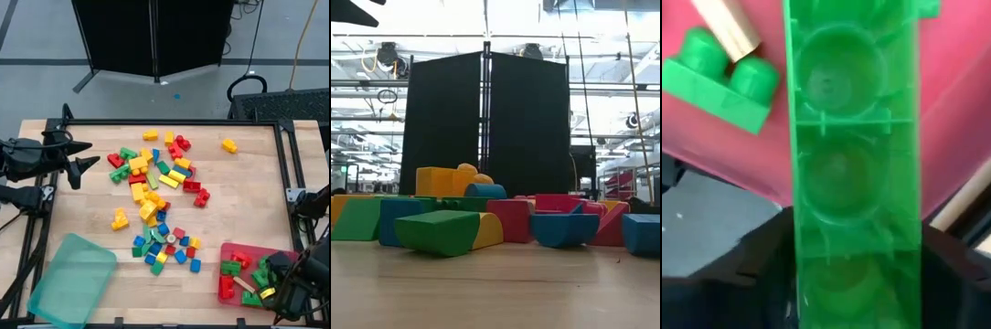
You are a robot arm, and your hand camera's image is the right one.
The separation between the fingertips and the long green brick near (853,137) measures 3.3 centimeters.
